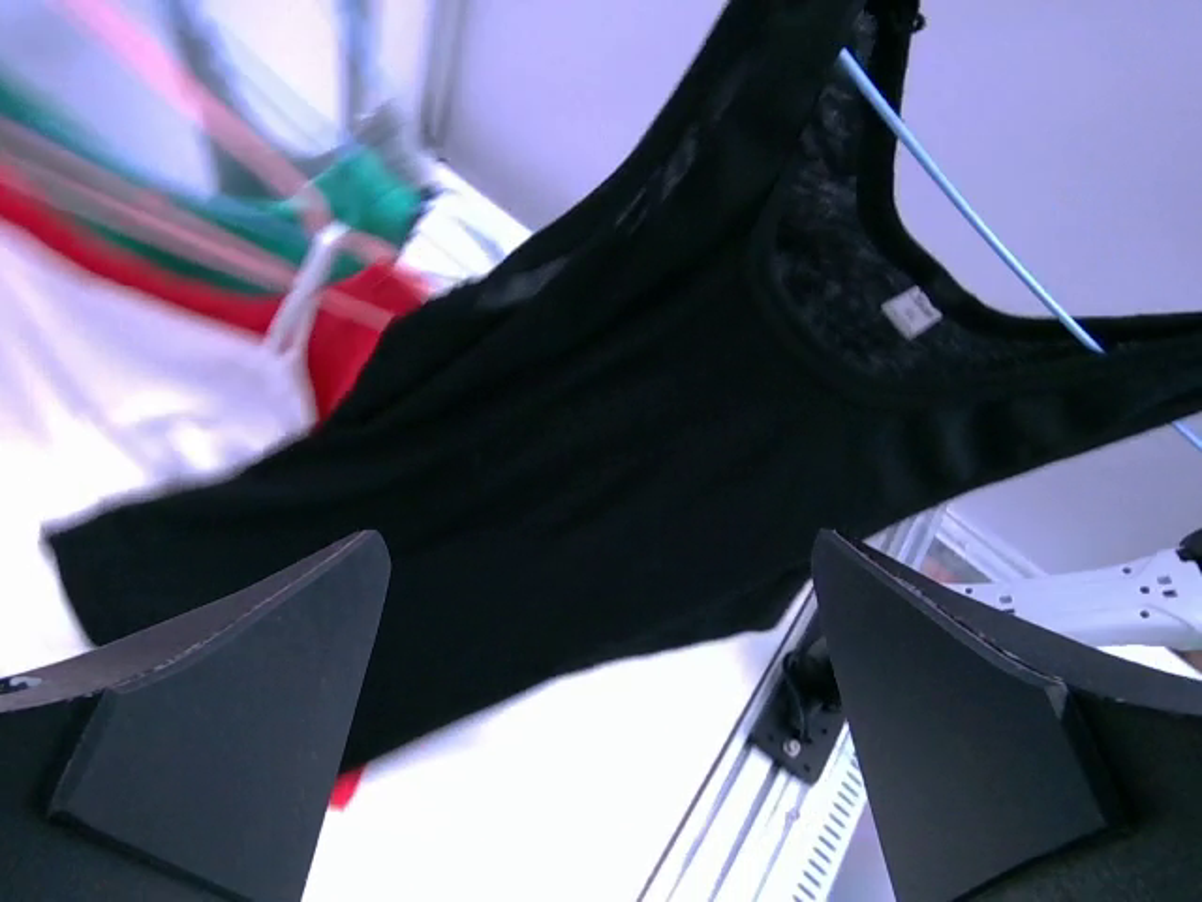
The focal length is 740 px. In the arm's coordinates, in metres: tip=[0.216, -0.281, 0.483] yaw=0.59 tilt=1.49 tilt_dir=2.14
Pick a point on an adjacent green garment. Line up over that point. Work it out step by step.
Adjacent green garment: pixel (369, 198)
Spot straight below the gripper: (420, 844)
Offset right in the image ≈ -0.086 m
Offset up in the image ≈ 0.237 m
Image right, in the arm's axes = (cos(yaw), sin(yaw)) = (cos(0.59), sin(0.59)) = (0.831, 0.556)
Image up, in the arm's axes = (-sin(yaw), cos(yaw)) = (-0.556, 0.831)
Move = offset right · image right + offset up · image up = -0.086 · (0.831, 0.556) + 0.237 · (-0.556, 0.831) = (-0.203, 0.149) m
Goal = tip + move = (0.216, -0.281) + (-0.203, 0.149) = (0.013, -0.132) m
Length of the move = √((-0.203)² + 0.149²) = 0.252 m
Lined up to begin with (within 0.02 m)? 0.252 ≥ 0.02, so no
